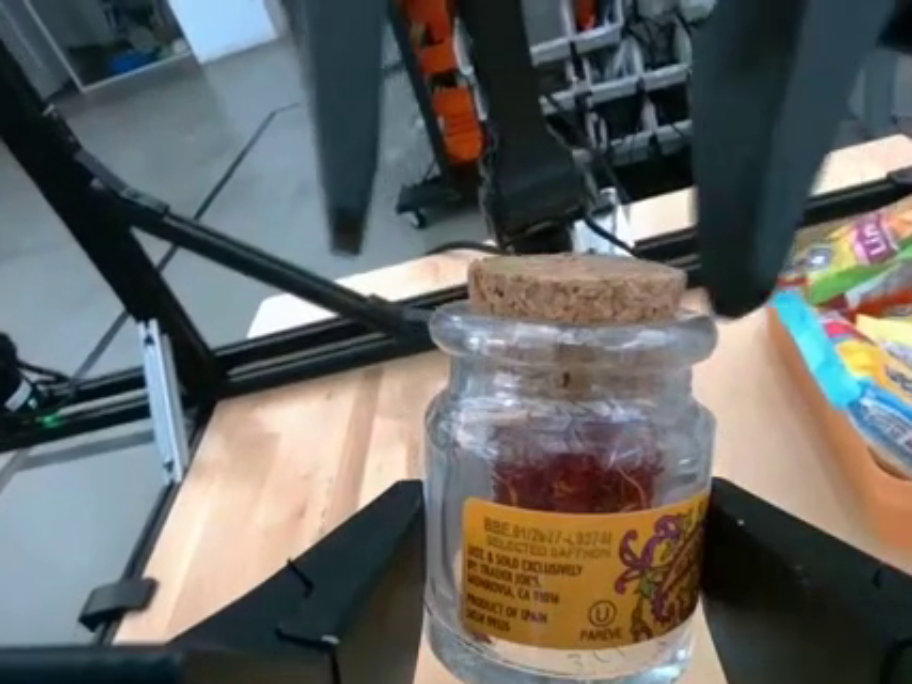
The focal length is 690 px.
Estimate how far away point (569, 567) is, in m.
0.085
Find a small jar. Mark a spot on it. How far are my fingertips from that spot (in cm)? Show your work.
Where the fingertips would meet: at (556, 509), depth ≈ 10.9 cm
Small jar: at (569, 428), depth ≈ 8.4 cm
Forward = object depth - fingertip depth = 8.4 - 10.9 = -2.5 cm
Right of the fingertips ≈ -0.1 cm
Down from the fingertips ≈ -1.4 cm
Straight-line distance = √(forward² + right² + down²) = √((-2.5)² + (-0.1)² + (-1.4)²) = 2.9 cm
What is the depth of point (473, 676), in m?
0.093
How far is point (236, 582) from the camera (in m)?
0.518
